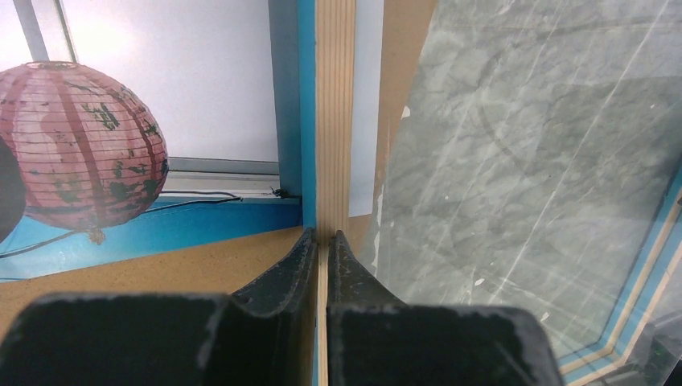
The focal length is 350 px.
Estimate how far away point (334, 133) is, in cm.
14.0
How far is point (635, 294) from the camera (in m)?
0.348
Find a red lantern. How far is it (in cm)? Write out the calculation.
Position in the image: (81, 136)
Edges: (57, 62), (110, 225)
Size in the image = √((110 - 57)² + (225 - 62)²) = 171 px
True size ≈ 5.8 cm
Depth = focal length · true size / size in the image = 350 · 5.8 / 171 = 11.9 cm
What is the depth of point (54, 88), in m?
0.110
